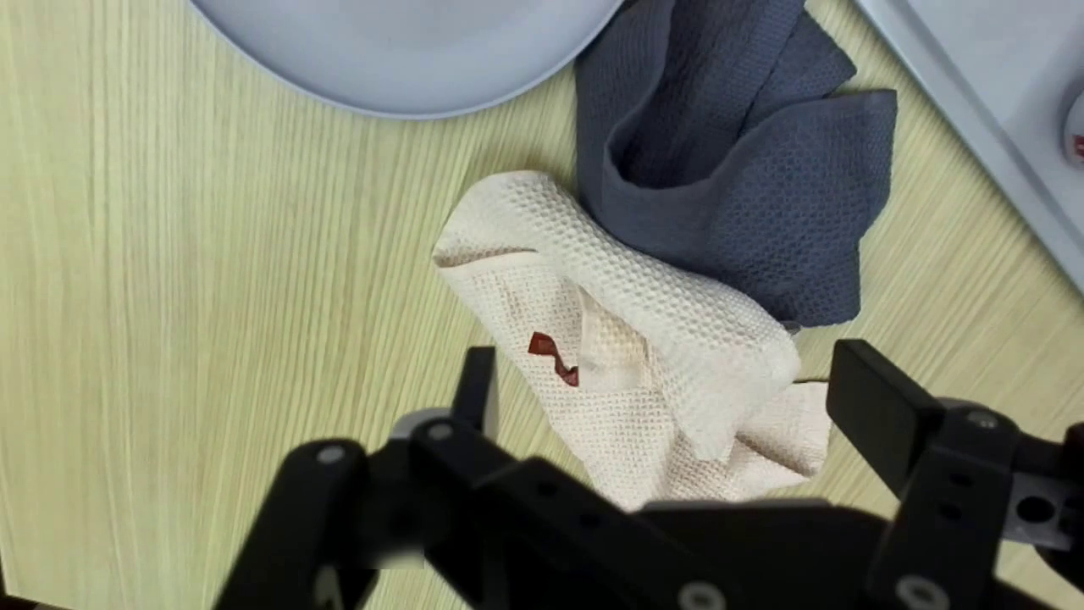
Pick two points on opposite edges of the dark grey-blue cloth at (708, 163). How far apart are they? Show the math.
Actual span ≈ 16.3 cm
Endpoints: (577, 163), (890, 163)
Apparent span = 890 - 577 = 313 px
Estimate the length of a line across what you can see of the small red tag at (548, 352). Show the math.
Actual span ≈ 3.6 cm
Endpoints: (531, 338), (577, 375)
Apparent span = √((577 - 531)² + (375 - 338)²) = 59 px
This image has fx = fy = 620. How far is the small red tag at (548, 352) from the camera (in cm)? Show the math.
Depth = focal length · actual span / apparent span = 620 · 3.6 / 59 = 37.8 cm
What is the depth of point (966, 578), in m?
0.071
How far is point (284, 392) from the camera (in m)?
0.435
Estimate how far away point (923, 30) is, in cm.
30.3
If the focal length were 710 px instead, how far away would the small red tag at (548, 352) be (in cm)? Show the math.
Depth = focal length · actual span / apparent span = 710 · 3.6 / 59 = 43.3 cm
